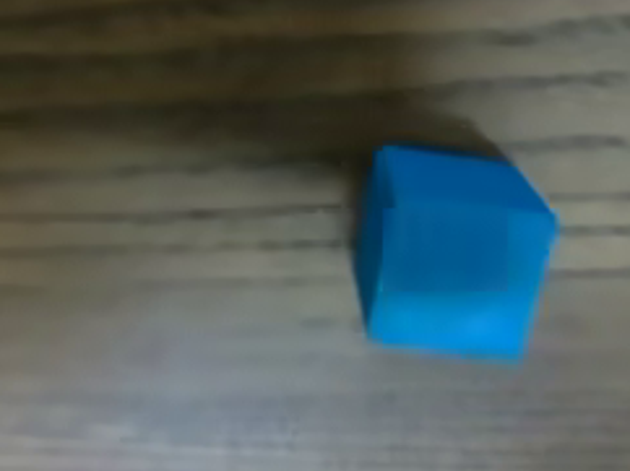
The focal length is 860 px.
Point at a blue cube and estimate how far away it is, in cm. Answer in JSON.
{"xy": [451, 253], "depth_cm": 12.9}
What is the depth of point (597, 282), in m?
0.161
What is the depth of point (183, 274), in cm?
15.8
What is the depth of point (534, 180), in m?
0.152
